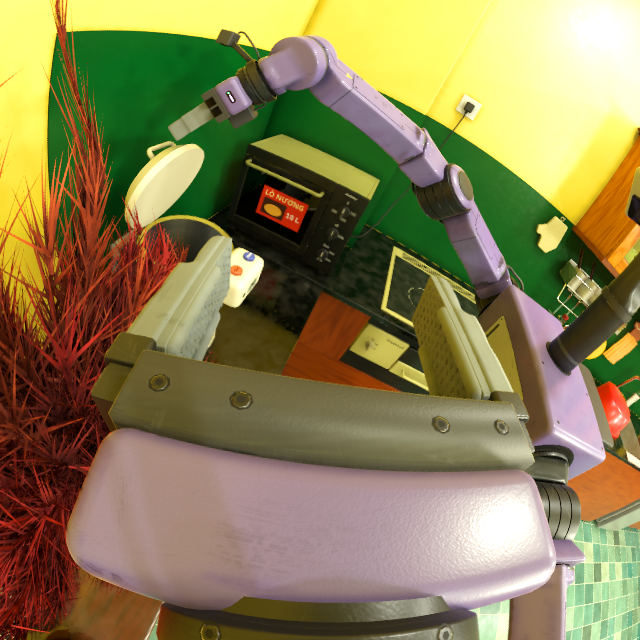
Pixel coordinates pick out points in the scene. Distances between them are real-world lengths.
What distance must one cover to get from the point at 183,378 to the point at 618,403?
82.85 inches

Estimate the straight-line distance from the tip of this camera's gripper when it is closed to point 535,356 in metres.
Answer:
0.394

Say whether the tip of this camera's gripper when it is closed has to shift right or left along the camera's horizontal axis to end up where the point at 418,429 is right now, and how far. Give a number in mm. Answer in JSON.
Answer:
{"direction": "right", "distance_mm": 17}

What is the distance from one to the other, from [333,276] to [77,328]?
0.926 meters

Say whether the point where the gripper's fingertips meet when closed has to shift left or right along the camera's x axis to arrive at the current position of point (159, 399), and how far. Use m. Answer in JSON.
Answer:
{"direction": "left", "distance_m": 0.036}

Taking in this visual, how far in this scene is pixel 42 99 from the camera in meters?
0.236

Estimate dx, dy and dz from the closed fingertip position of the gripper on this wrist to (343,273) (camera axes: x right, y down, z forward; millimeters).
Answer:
(78, -143, 952)

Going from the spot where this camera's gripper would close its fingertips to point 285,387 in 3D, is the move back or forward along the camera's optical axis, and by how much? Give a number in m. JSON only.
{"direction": "back", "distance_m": 0.087}

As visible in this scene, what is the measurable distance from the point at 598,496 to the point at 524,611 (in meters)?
2.403

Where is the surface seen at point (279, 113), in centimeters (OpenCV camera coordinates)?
(-14.5, -73.9, 97.2)

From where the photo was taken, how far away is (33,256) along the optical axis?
374 millimetres

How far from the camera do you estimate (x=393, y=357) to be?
1.121 m

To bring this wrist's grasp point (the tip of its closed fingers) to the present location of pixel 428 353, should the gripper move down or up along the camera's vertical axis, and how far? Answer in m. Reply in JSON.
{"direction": "down", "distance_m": 0.034}

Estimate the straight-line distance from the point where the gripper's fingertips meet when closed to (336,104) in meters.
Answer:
0.361

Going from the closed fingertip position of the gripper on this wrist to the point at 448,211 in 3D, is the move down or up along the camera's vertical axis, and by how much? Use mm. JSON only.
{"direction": "up", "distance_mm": 171}

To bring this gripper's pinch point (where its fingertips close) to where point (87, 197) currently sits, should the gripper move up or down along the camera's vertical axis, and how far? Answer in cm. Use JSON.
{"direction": "up", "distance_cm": 4.8}

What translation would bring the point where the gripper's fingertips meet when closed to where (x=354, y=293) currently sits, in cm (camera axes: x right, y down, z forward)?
(11.0, -6.9, 89.8)

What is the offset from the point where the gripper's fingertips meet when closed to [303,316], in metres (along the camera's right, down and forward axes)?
(-0.050, 0.009, 0.733)

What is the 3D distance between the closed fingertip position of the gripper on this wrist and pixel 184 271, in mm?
69

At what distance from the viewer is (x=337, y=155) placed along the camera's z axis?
3.366ft
